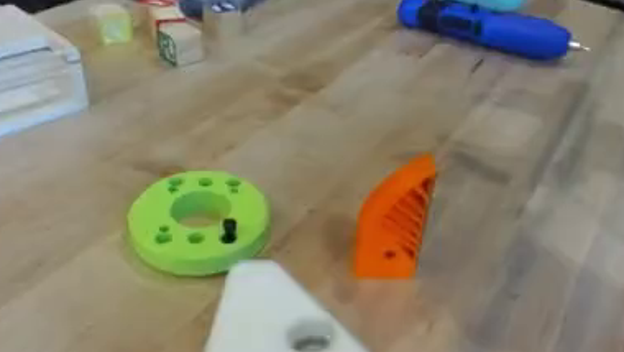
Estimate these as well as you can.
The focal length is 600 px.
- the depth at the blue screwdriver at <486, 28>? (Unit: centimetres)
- 67.1 cm
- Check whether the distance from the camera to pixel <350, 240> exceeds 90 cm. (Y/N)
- N
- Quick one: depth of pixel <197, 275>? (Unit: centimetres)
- 37.8 cm
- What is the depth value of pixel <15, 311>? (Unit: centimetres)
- 35.5 cm
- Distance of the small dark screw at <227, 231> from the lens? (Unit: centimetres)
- 38.0 cm
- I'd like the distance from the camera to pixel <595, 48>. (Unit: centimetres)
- 72.5 cm
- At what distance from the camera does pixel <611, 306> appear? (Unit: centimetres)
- 37.6 cm
